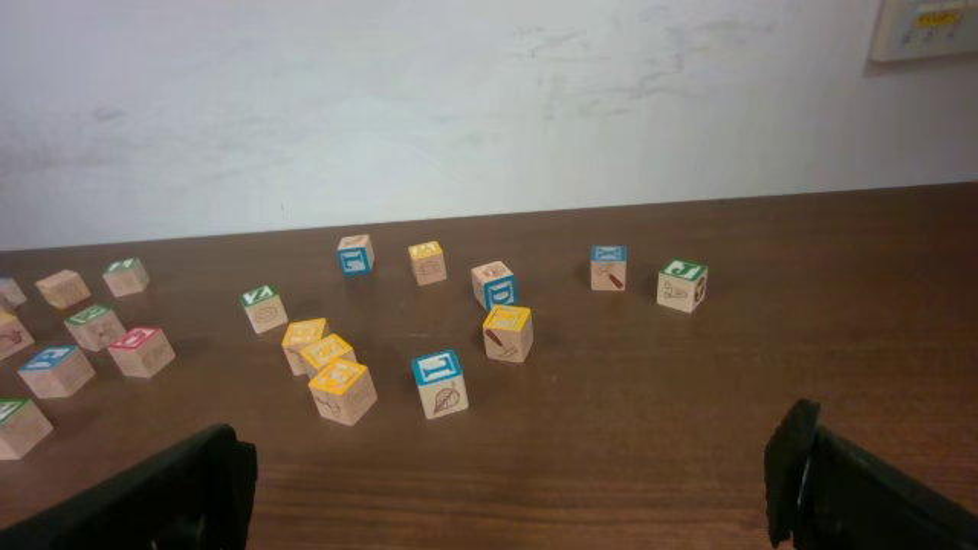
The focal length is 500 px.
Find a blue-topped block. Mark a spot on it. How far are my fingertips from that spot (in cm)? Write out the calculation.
Where the fingertips would meet: at (483, 455), depth ≈ 9.5 cm
Blue-topped block: at (437, 375), depth ≈ 33.2 cm
Forward = object depth - fingertip depth = 33.2 - 9.5 = 23.7 cm
Right of the fingertips ≈ -3.1 cm
Down from the fingertips ≈ 3.3 cm
Distance = sqrt(forward^2 + right^2 + down^2) = sqrt(23.7^2 + (-3.1)^2 + 3.3^2) = 24.1 cm
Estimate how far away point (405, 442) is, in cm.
32.4
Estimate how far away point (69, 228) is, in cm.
70.8
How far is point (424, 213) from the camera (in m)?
0.653
